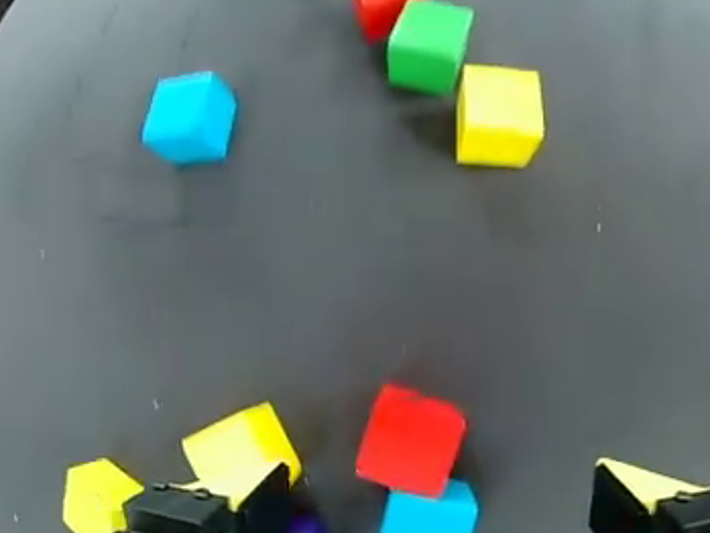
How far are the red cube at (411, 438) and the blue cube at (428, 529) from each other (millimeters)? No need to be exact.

33 mm

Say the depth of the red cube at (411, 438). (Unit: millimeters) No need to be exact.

130 mm

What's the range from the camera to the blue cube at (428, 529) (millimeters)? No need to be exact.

122 mm

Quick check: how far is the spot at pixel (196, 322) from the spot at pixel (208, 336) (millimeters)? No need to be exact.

9 mm

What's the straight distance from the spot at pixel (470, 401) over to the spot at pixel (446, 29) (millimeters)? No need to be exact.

154 mm

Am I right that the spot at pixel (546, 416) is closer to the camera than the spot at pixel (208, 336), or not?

yes

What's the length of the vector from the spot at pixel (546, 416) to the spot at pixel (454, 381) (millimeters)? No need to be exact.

41 mm

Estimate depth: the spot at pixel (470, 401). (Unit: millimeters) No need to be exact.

158 mm

